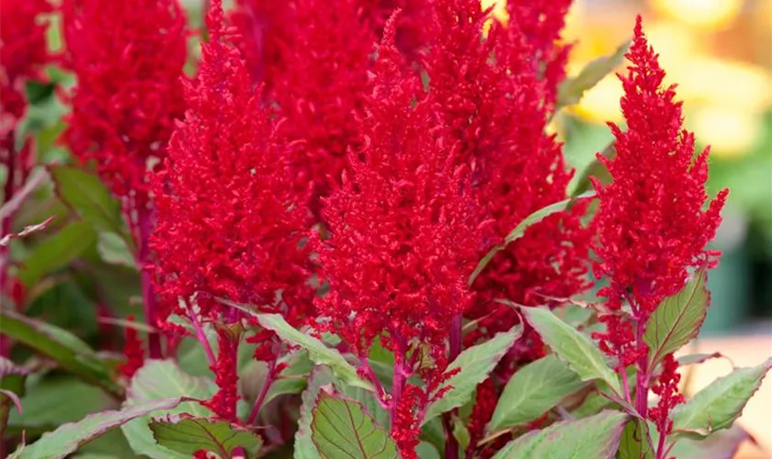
(1) how wide the celosia flower spike at 649,222 is (inches)? Just the number.
Solution: 1.6
(2) Looking at the feathery red flower head at 399,222, how wide is it (inches)? Just the number.
Solution: 1.9
(3) Okay, and how long is the celosia flower spike at 649,222 (inches)? Just the number.
Solution: 5.7
(4) What depth would a depth sensor at the camera report for the celosia flower spike at 649,222 (inches)? Just the number.
Solution: 21.9
(5) Okay, and how long is the feathery red flower head at 399,222 (inches)? Just the number.
Solution: 3.8
